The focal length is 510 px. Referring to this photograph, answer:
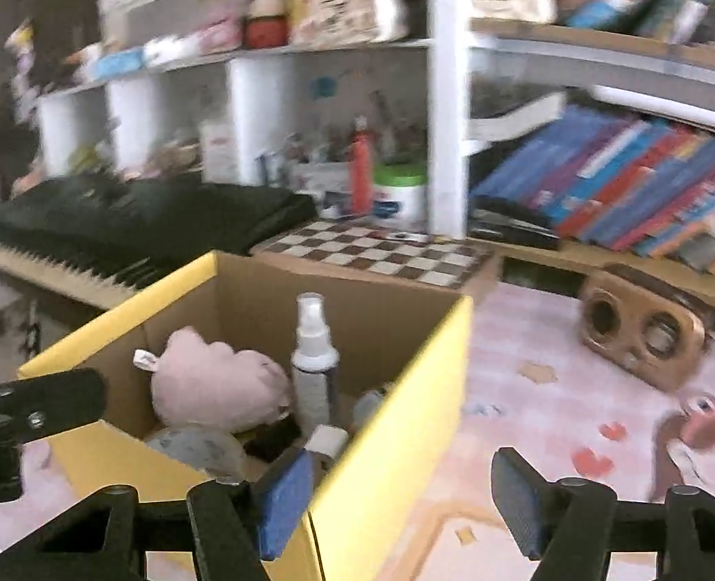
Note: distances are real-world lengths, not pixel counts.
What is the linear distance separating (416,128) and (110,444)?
2.504 ft

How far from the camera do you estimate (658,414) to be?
39.0 centimetres

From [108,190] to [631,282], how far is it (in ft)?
3.165

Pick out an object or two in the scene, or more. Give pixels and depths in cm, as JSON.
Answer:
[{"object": "yellow cardboard box", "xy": [403, 389], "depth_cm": 25.9}, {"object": "mat", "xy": [626, 470], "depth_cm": 33.7}, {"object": "white spray bottle", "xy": [311, 361], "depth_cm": 35.6}, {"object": "pink plush toy", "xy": [211, 378], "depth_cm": 37.0}, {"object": "wooden retro radio", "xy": [645, 330], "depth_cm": 42.0}]

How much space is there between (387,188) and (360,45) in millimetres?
221

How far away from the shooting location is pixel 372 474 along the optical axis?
0.784 ft

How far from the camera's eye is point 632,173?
585mm

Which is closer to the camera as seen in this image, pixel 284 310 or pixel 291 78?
pixel 284 310

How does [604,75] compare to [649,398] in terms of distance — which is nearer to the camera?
[649,398]

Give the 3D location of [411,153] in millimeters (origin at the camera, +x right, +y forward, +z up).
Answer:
(88, 850, 235)

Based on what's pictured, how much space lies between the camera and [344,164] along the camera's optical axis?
2.888ft

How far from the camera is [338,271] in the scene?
0.587m

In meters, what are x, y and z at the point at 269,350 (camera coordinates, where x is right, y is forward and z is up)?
(-0.081, 0.461, -0.054)

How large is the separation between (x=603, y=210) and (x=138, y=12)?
1193mm

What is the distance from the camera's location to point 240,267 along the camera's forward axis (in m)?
0.438

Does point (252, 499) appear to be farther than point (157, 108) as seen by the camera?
No

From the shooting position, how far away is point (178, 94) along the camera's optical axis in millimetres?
1167

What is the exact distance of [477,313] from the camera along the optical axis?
57.3cm
